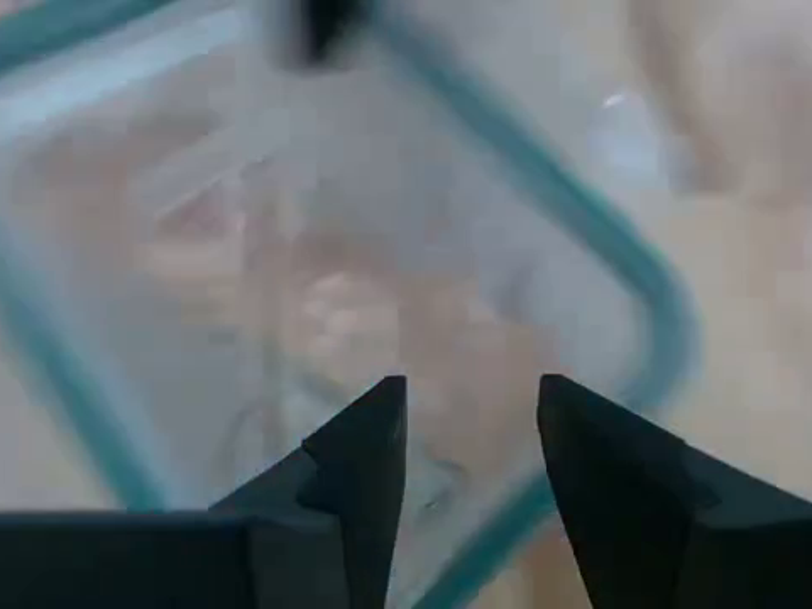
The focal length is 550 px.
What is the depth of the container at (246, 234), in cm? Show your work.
Real size ~ 19.8 cm
Edges: (80, 443), (457, 62)
Size in the image = sqrt((457 - 80)**2 + (443 - 62)**2) = 536 px
Distance from the camera = focal length * real size / size in the image = 550 * 19.8 / 536 = 20.3 cm
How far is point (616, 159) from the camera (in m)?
0.22
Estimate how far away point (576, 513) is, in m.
0.09
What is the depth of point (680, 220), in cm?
21.4
